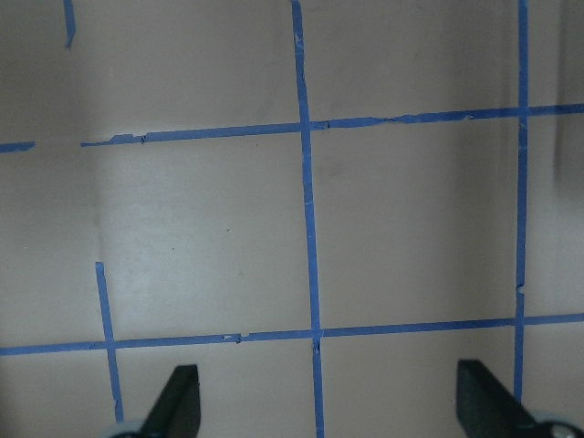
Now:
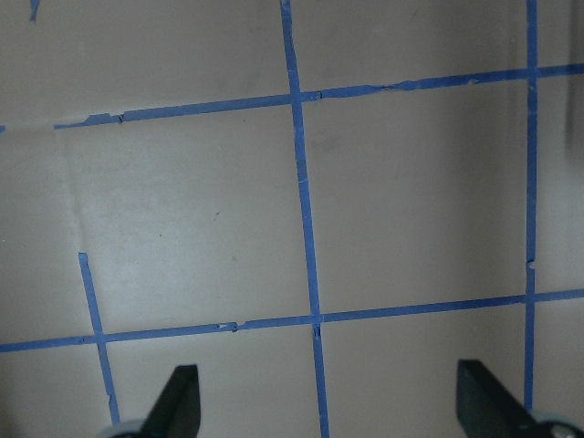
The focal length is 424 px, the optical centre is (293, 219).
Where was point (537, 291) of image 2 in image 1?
[525, 315]
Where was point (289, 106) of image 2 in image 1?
[299, 133]
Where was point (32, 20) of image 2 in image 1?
[67, 47]
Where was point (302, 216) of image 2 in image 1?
[307, 236]
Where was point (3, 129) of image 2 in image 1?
[33, 144]
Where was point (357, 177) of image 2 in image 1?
[359, 201]
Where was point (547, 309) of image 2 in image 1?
[535, 332]
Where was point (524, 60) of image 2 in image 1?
[515, 100]
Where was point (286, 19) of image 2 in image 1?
[298, 55]
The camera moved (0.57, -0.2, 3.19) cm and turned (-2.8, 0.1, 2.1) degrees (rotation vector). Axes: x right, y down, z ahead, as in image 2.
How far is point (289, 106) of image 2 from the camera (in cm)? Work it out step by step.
Match in image 1: (299, 133)
Lens distortion: small
Corrected for the turn = (299, 133) rotated by (2.8, -0.1, -2.1) degrees = (295, 111)
Shift in x = 295 - 289 = 6 px, too small to triangulate
Estimated depth ≈ 43.3 cm
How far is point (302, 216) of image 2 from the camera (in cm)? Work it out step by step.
Match in image 1: (307, 236)
Lens distortion: small
Corrected for the turn = (307, 236) rotated by (2.8, -0.1, -2.1) degrees = (306, 215)
Shift in x = 306 - 302 = 4 px, too small to triangulate
Estimated depth ≈ 45.5 cm
